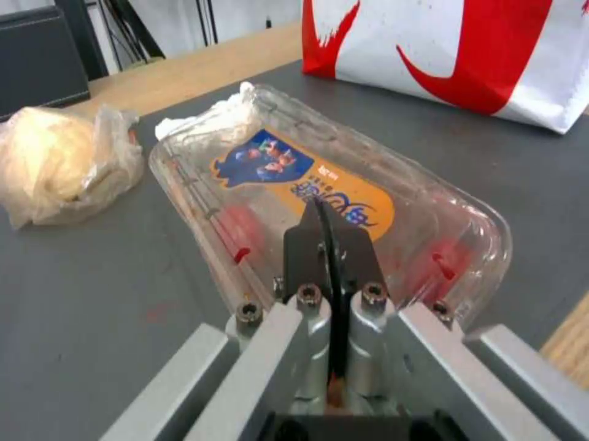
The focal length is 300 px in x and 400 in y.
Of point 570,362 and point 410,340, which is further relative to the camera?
point 570,362

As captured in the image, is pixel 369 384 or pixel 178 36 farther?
pixel 178 36

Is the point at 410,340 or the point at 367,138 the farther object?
the point at 367,138

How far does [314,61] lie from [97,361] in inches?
12.92

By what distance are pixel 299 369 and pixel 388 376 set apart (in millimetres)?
29

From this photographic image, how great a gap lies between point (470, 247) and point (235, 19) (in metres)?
3.155

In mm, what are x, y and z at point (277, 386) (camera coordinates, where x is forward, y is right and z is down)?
(71, -4, 30)

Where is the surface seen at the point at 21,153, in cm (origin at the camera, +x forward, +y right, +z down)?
(22.0, -20.2, -3.7)

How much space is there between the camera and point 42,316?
6.67 inches

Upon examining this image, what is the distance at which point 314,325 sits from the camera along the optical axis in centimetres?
9.0

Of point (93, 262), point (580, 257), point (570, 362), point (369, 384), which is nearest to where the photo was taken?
point (369, 384)

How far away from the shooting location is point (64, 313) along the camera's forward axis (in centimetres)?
17.0

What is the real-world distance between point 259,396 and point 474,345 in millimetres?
60

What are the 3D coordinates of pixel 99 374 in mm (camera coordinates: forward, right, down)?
(142, -93, 56)

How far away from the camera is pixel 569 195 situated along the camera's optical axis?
188mm

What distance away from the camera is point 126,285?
17.9 centimetres

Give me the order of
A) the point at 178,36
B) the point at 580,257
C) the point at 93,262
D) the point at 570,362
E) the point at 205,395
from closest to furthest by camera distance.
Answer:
the point at 205,395
the point at 570,362
the point at 580,257
the point at 93,262
the point at 178,36

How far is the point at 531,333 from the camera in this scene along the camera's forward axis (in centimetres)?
13.2

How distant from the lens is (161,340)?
151 millimetres

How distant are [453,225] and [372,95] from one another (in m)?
0.177

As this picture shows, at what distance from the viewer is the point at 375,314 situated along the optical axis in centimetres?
9.2

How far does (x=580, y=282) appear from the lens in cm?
14.7

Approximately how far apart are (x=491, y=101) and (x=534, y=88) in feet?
0.092
